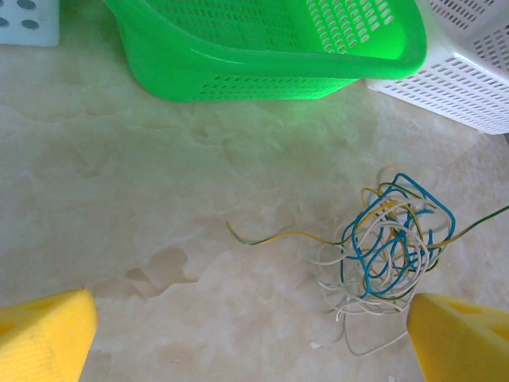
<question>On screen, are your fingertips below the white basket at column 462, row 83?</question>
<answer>yes</answer>
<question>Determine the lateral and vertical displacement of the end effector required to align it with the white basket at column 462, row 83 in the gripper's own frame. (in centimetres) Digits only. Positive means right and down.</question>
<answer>[21.6, -3.4]</answer>
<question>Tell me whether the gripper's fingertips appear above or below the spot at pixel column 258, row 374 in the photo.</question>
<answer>above</answer>
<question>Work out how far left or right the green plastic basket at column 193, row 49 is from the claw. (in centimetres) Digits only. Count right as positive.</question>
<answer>-2.7</answer>
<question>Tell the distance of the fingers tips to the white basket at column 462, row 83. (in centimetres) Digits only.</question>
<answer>34.5</answer>
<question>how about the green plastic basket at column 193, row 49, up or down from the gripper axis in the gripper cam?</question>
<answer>up</answer>
